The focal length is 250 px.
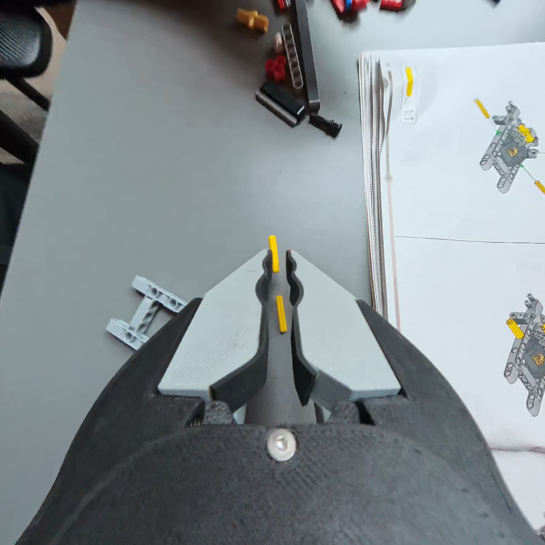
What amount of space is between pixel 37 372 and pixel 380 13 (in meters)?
0.361

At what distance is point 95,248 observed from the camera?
0.182 meters

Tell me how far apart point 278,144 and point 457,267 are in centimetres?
14.7

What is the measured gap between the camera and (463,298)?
0.477ft

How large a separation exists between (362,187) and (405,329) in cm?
9.8

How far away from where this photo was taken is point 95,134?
0.645ft

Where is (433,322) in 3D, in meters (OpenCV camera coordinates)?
(0.097, 0.030, 0.143)

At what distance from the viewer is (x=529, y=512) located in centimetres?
12.7

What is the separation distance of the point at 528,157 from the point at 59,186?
0.335 meters

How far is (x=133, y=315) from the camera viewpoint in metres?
0.172

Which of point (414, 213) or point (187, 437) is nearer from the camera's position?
point (187, 437)

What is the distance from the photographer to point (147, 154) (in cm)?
19.0

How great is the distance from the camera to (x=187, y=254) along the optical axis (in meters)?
0.175

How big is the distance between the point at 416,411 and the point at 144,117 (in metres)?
0.245

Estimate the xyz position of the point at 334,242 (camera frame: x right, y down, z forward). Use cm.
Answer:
(4.3, -2.0, 16.6)

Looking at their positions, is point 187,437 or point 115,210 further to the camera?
point 115,210

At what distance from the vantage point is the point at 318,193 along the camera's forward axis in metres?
0.172

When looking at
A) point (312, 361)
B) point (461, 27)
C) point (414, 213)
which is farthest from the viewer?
point (461, 27)

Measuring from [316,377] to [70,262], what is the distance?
0.198m

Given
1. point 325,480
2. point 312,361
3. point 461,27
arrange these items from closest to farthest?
point 325,480 → point 312,361 → point 461,27

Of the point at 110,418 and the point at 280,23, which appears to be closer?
the point at 110,418

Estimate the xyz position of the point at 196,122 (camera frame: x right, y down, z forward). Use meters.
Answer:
(-0.057, -0.114, 0.190)

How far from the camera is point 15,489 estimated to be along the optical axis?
16.0 cm
